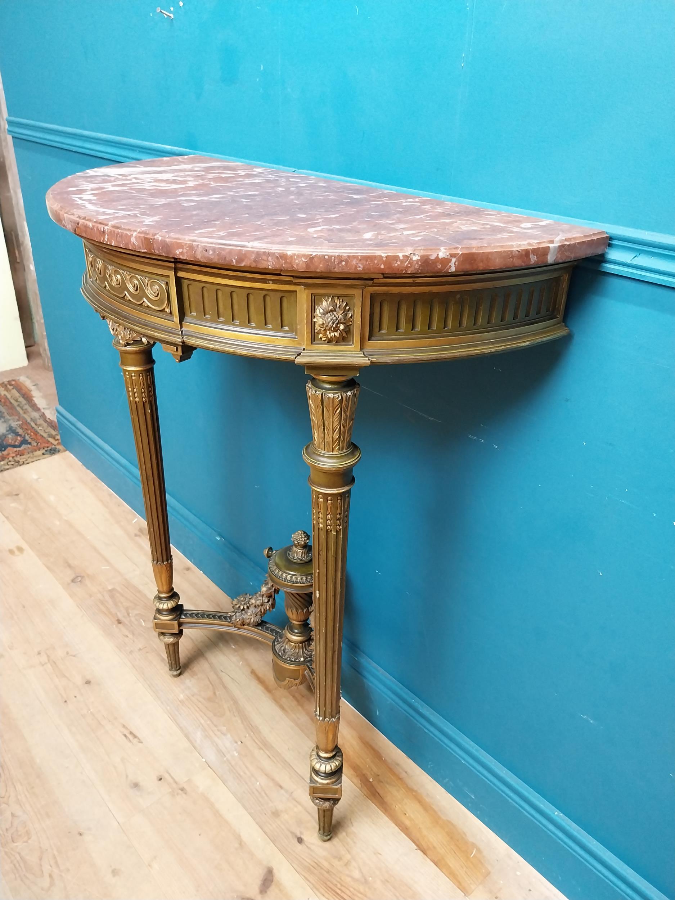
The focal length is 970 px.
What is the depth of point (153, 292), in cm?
140.5
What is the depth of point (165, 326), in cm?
141.7
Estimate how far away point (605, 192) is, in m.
1.387
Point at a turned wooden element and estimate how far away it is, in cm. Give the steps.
Pixel: (328, 572)
Edges: (324, 839), (331, 378)
Span in pixels = sqrt((331 - 324)**2 + (839 - 378)**2) = 461 px
True span ~ 71.0 cm
Depth = focal length * true span / span in pixels = 970 * 71.0 / 461 = 149.4 cm
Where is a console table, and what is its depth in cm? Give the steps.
Pixel: (311, 319)
Edges: (311, 178), (322, 837)
Span in pixels = sqrt((322 - 311)**2 + (837 - 178)**2) = 659 px
True span ~ 92.6 cm
Depth = focal length * true span / span in pixels = 970 * 92.6 / 659 = 136.3 cm
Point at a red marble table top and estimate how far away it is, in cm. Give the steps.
Pixel: (299, 223)
Edges: (47, 196), (600, 250)
Span in pixels = sqrt((600 - 47)**2 + (250 - 196)**2) = 556 px
True span ~ 77.6 cm
Depth = focal length * true span / span in pixels = 970 * 77.6 / 556 = 135.4 cm
